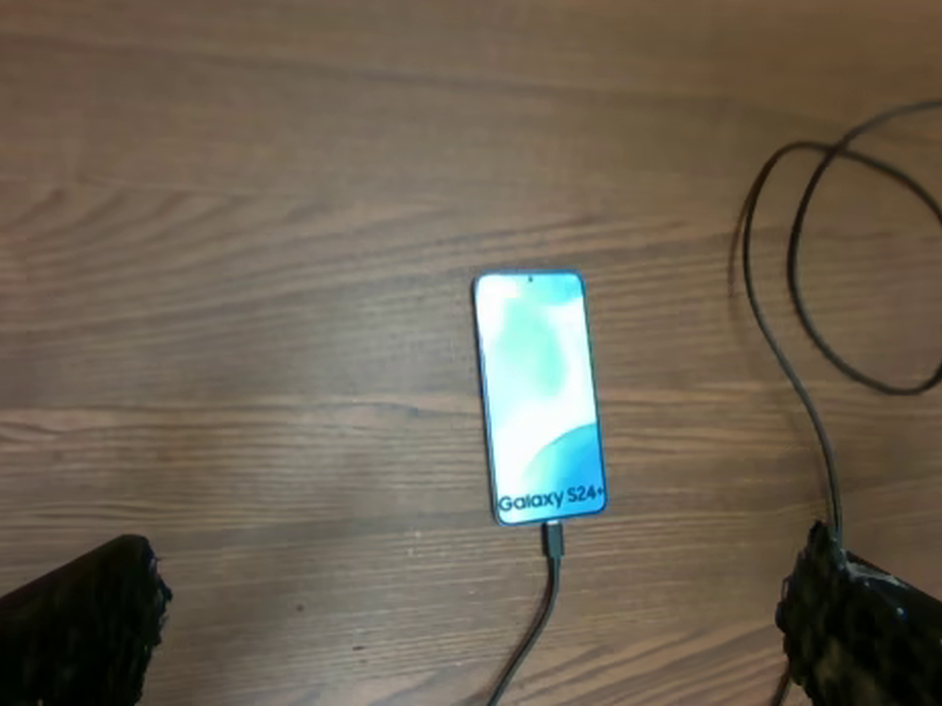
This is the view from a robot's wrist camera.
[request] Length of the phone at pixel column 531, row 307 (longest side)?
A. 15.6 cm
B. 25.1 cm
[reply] A
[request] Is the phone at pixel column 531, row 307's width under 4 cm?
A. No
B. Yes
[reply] A
